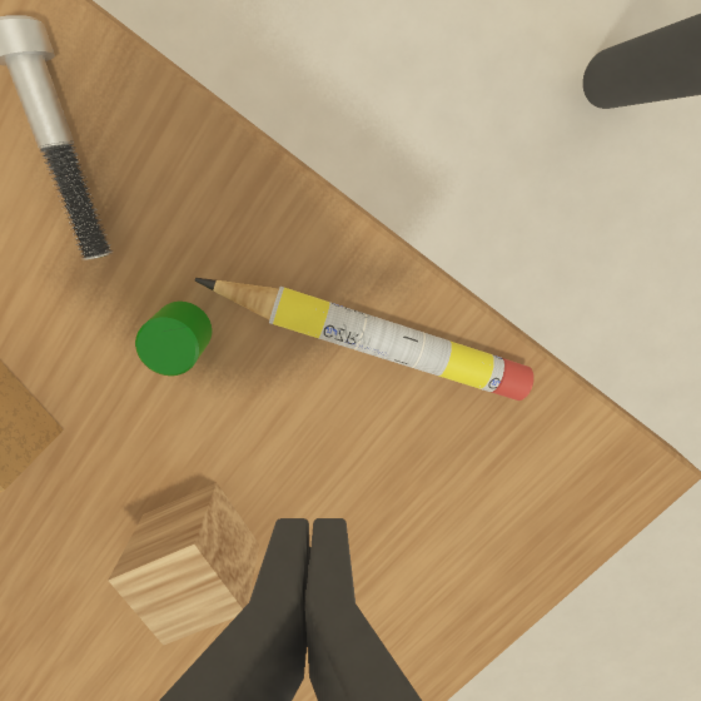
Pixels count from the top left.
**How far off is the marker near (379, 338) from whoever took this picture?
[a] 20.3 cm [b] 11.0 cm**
a

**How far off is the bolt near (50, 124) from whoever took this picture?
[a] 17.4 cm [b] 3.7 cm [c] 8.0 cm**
a

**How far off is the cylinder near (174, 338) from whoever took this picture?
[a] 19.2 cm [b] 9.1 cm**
a

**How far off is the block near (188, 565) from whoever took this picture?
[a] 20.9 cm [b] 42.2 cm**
a

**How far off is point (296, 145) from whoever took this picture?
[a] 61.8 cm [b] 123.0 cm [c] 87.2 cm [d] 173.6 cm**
c

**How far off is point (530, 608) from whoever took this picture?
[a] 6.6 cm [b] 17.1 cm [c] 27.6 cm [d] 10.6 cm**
c

